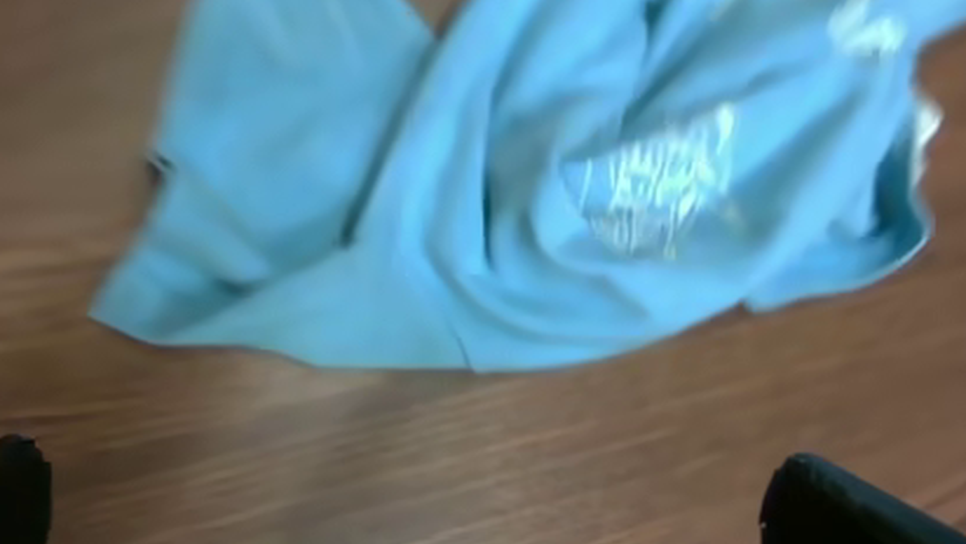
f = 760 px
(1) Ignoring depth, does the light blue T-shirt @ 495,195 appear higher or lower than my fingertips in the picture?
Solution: Higher.
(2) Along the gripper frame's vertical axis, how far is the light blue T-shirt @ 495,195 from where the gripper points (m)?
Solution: Down 0.033 m.
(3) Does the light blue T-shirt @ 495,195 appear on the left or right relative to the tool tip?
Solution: Right.
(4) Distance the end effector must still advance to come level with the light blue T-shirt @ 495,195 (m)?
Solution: About 0.156 m.
